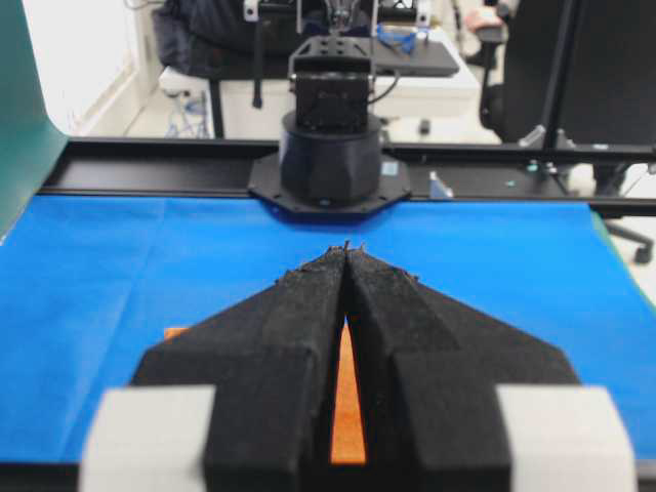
From where the picture was taken, pixel (584,100) is about 125.7 centimetres away.
The photo places pixel (343,189) at a depth of 73.8 centimetres.
Of pixel (192,82) and pixel (415,247), the one in front from the camera's view is pixel (415,247).
The distance between the camera and pixel (349,162) comes out to 72.2 centimetres.
Measured point to point, pixel (192,82) and pixel (415,247) are 107.2 centimetres apart.
From where the picture was taken, pixel (18,276) is about 64.9 centimetres away.
Pixel (97,243) is at a depth of 70.3 centimetres.
